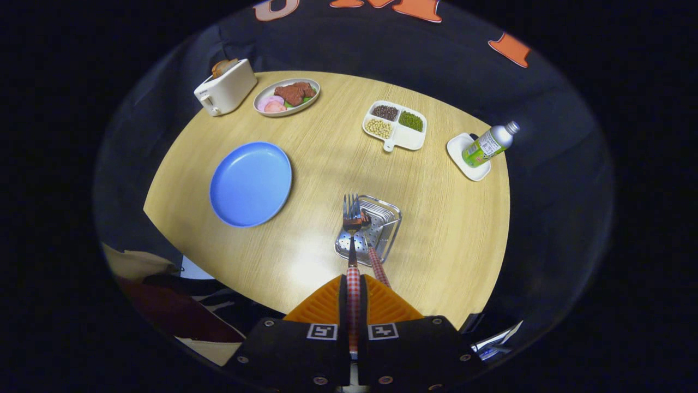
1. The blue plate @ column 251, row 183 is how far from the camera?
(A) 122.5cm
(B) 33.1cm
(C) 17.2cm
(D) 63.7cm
B
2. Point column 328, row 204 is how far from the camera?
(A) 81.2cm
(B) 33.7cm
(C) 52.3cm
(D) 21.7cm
B
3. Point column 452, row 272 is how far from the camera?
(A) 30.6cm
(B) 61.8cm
A
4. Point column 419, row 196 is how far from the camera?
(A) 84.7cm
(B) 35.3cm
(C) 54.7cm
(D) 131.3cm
B
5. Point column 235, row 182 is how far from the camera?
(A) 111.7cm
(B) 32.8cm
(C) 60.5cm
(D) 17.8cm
B
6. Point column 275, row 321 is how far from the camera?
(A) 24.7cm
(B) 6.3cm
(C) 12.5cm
B
